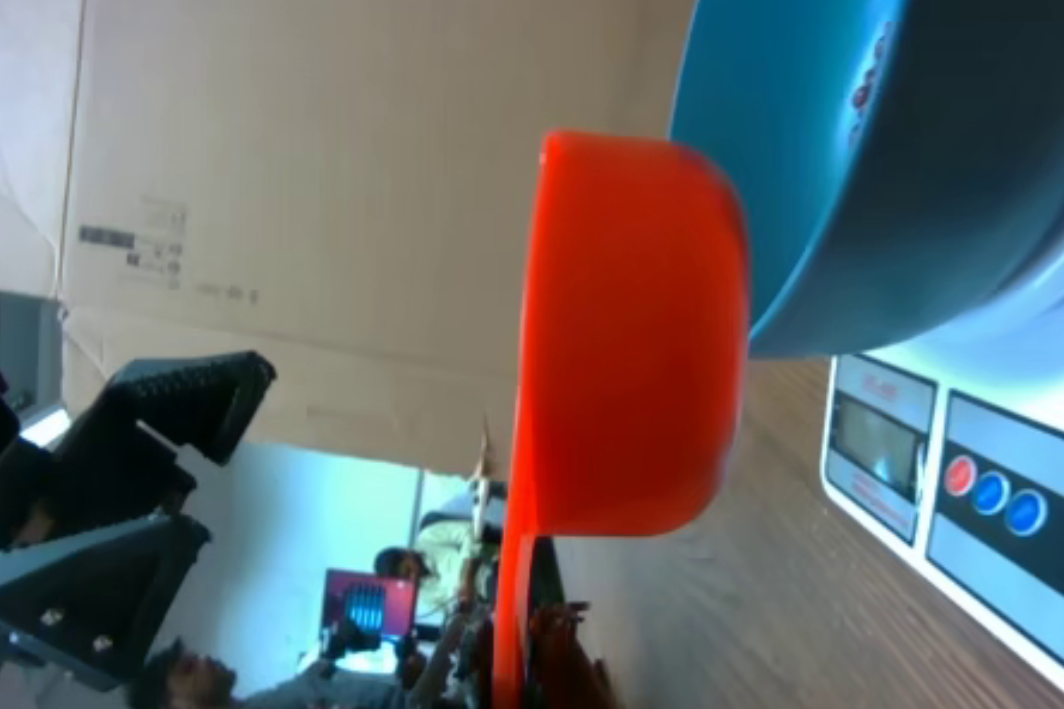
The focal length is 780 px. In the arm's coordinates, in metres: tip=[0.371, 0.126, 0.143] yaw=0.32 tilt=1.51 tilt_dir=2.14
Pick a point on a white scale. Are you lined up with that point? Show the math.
White scale: pixel (1024, 427)
Where the gripper would land if lowered straight down: right of the picture
Error right in the picture: about -0.022 m
Error up in the picture: about 0.097 m
Picture right, in the arm's axes = (cos(yaw), sin(yaw)) = (cos(0.32), sin(0.32)) = (0.949, 0.315)
Picture up, in the arm's axes = (-sin(yaw), cos(yaw)) = (-0.315, 0.949)
Move = error right * picture right + error up * picture up = -0.022 * (0.949, 0.315) + 0.097 * (-0.315, 0.949) = (-0.051, 0.085) m
New position = tip + move = (0.371, 0.126) + (-0.051, 0.085) = (0.320, 0.211) m
Length of the move = sqrt((-0.051)^2 + 0.085^2) = 0.099 m
Lined up (within 0.02 m)? 0.099 >= 0.02, so no
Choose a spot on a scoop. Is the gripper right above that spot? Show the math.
Scoop: pixel (636, 314)
Where the gripper would land if lowered straight down: right of the picture
Error right in the picture: about 0.033 m, ignoring height (the point only appears left of the landing spot because of the viewpoint)
Error up in the picture: about 0.027 m
Picture right, in the arm's axes = (cos(yaw), sin(yaw)) = (cos(0.32), sin(0.32)) = (0.949, 0.315)
Picture up, in the arm's axes = (-sin(yaw), cos(yaw)) = (-0.315, 0.949)
Move = error right * picture right + error up * picture up = 0.033 * (0.949, 0.315) + 0.027 * (-0.315, 0.949) = (0.023, 0.036) m
New position = tip + move = (0.371, 0.126) + (0.023, 0.036) = (0.394, 0.162) m
Length of the move = sqrt(0.023^2 + 0.036^2) = 0.043 m
Lined up (within 0.02 m)? 0.043 >= 0.02, so no
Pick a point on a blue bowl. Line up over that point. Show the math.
Blue bowl: pixel (907, 73)
Where the gripper would land if lowered straight down: right of the picture
Error right in the picture: about 0.055 m, ignoring height (the point only appears left of the landing spot because of the viewpoint)
Error up in the picture: about 0.088 m
Picture right, in the arm's axes = (cos(yaw), sin(yaw)) = (cos(0.32), sin(0.32)) = (0.949, 0.315)
Picture up, in the arm's axes = (-sin(yaw), cos(yaw)) = (-0.315, 0.949)
Move = error right * picture right + error up * picture up = 0.055 * (0.949, 0.315) + 0.088 * (-0.315, 0.949) = (0.024, 0.101) m
New position = tip + move = (0.371, 0.126) + (0.024, 0.101) = (0.395, 0.227) m
Length of the move = sqrt(0.024^2 + 0.101^2) = 0.104 m
Lined up before moving (within 0.02 m)? 0.104 >= 0.02, so no
